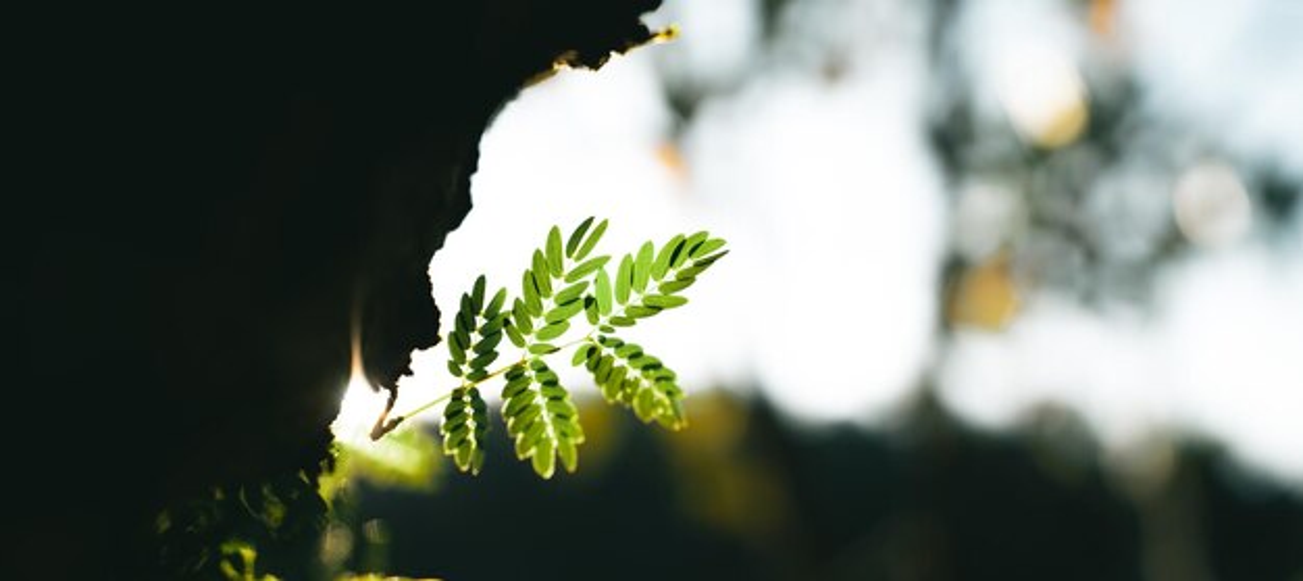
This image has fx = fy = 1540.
- nearer the camera, the fern-like leaf at (542, 417) or pixel (50, 490): pixel (50, 490)
- the green leaf at (465, 430) to the fern-like leaf at (542, 417) dist: 21 mm
- pixel (50, 490) → pixel (146, 359) length: 30 mm
- distance between pixel (300, 219) and pixel (379, 221): 19 mm
- depth reading for the green leaf at (465, 430): 402 mm
- measured depth of pixel (379, 221): 327 mm
